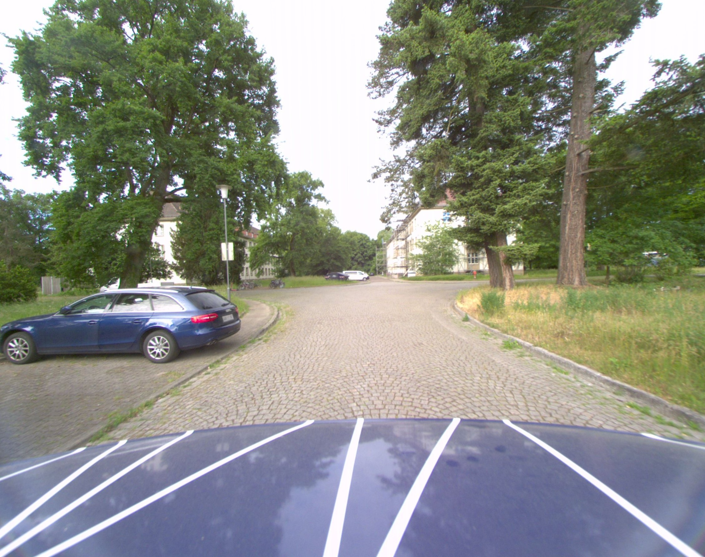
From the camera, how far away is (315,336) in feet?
25.6

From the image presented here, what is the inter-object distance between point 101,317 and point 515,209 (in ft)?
41.5

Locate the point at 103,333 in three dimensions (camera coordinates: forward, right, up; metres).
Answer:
(5.52, -4.67, -1.03)

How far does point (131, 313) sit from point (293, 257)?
160ft

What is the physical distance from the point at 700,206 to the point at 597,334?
20369mm

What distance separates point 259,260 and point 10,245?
52.0m

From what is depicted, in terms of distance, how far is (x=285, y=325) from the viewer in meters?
9.98

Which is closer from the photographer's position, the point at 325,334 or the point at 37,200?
the point at 325,334

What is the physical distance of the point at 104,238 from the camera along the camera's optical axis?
17786 millimetres

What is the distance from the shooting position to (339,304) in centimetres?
1506

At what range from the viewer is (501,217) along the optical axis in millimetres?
11259

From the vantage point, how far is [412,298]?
17065 mm

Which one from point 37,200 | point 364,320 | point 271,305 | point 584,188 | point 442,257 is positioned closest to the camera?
point 364,320

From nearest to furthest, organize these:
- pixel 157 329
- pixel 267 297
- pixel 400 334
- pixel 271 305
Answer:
pixel 157 329 → pixel 400 334 → pixel 271 305 → pixel 267 297

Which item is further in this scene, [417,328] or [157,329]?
[417,328]

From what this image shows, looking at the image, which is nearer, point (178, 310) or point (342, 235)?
point (178, 310)

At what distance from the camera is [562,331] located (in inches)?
241

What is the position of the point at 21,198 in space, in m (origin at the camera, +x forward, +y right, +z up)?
(63.45, -70.96, 17.20)

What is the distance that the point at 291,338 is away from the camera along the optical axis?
7.94m

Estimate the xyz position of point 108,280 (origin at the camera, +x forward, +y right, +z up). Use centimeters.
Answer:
(2055, -1708, -11)

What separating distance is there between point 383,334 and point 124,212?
18687 millimetres

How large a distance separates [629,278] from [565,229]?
21.1 ft

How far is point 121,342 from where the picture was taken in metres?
5.53
